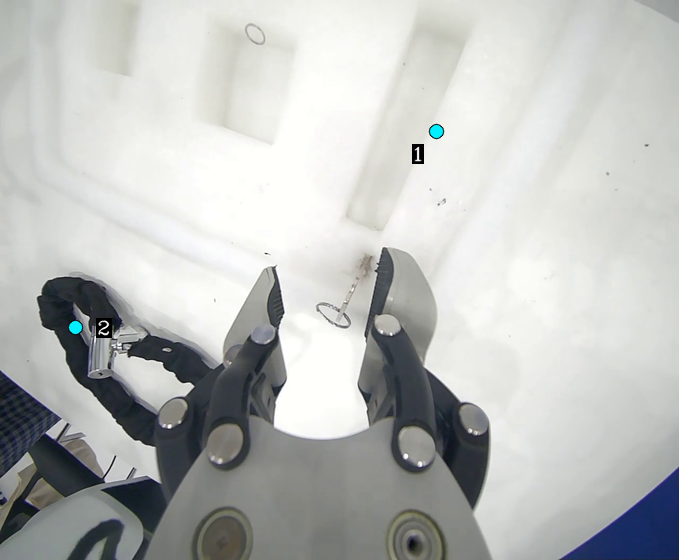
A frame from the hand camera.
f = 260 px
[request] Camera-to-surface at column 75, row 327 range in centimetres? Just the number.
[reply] 27.4
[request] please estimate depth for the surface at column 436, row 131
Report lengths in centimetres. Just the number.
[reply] 13.5
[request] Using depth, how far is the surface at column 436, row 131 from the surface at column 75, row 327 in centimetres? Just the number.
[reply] 39.9
